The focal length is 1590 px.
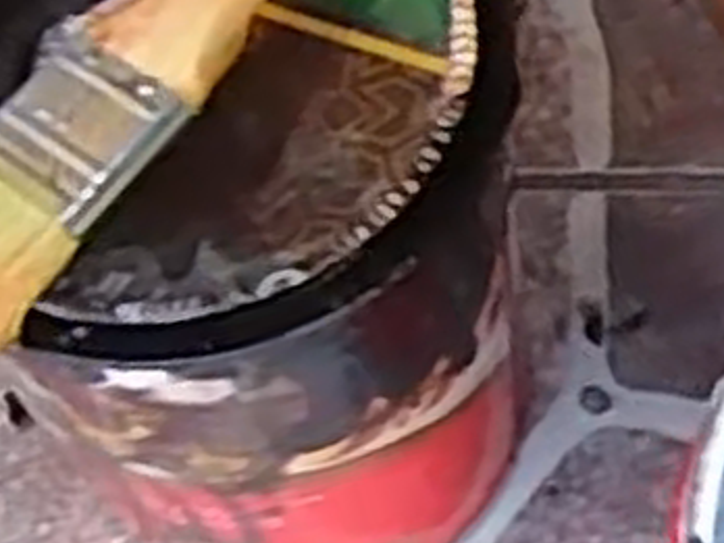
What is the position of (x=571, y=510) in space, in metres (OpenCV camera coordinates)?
(0.046, 0.052, 0.348)

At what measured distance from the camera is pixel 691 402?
0.353 meters

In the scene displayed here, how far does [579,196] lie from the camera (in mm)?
381

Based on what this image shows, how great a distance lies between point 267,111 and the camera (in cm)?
24.9

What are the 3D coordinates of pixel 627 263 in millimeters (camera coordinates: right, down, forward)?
(63, -2, 372)

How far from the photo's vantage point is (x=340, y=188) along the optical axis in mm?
240

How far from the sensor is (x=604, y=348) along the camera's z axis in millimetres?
363

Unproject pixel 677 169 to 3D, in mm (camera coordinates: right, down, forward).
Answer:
(77, -25, 382)

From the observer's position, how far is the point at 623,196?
381 millimetres

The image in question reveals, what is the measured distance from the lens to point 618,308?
0.367m

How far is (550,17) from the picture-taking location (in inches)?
15.98

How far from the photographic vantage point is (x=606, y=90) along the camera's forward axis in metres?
0.393
